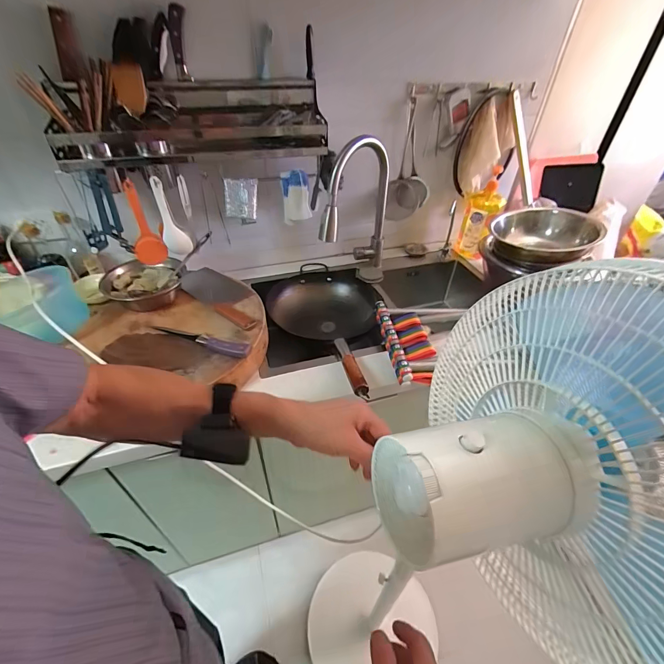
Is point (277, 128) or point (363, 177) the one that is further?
point (363, 177)

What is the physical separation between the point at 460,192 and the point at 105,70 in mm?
1020

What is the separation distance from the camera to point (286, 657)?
1.008 m

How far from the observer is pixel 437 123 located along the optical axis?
104.8 centimetres

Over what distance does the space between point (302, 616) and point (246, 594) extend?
0.638 feet

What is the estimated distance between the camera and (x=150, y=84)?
0.802m

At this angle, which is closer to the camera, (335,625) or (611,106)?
(335,625)

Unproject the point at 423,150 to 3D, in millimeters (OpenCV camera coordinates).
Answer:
(292, -576, 1081)

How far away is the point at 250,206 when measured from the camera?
859 millimetres

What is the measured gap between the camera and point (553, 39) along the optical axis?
1.033 metres

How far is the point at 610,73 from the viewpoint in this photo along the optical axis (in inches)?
51.59

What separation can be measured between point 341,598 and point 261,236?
3.978ft

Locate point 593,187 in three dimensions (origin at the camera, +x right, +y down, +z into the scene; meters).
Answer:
(1.019, -0.562, 1.323)

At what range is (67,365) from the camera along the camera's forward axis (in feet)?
1.011

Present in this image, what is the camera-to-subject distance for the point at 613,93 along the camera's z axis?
1.374 metres

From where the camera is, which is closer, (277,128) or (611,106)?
(277,128)

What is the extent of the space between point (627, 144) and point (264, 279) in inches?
69.09

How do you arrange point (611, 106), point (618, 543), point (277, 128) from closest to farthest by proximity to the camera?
point (618, 543)
point (277, 128)
point (611, 106)

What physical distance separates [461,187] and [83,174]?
3.565ft

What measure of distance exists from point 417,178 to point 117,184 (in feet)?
2.860

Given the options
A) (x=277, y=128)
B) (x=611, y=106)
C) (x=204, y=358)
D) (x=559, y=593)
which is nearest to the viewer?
(x=559, y=593)

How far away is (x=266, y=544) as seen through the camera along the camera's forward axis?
121.9cm

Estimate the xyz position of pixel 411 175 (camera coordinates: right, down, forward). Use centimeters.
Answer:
(26.4, -52.0, 112.8)
